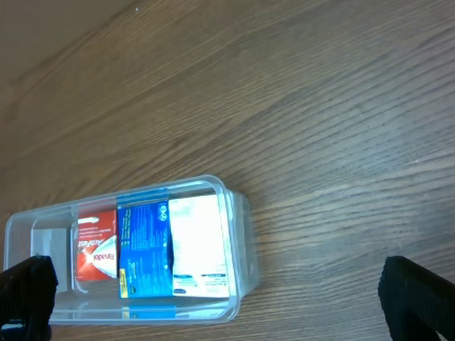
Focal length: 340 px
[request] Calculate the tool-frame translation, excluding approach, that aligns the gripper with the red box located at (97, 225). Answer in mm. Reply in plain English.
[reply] Aligning the claw with the red box located at (97, 225) in the end effector's frame takes 159 millimeters left and 214 millimeters down.
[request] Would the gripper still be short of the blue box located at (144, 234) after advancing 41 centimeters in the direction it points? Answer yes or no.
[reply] no
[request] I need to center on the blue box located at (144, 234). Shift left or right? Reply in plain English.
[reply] Compared with the jaws, the blue box located at (144, 234) is off to the left.
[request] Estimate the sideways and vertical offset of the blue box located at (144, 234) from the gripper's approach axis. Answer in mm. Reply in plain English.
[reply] To center the blue box located at (144, 234) on the tool axis, the gripper moves 86 millimeters left and 199 millimeters down.
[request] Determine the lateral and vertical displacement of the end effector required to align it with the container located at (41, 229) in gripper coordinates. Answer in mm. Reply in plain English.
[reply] In gripper coordinates, pointing the fingers straight at the container located at (41, 229) calls for a shift of 235 millimeters left and 220 millimeters down.
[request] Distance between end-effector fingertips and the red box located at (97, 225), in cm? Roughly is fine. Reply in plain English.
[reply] The straight-line distance between the gripper tips and the red box located at (97, 225) is 41 centimeters.
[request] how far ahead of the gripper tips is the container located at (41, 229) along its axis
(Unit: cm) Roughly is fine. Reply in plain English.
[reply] Counting only the direction the gripper points, the container located at (41, 229) is ahead of the jaw tips by 30 centimeters.
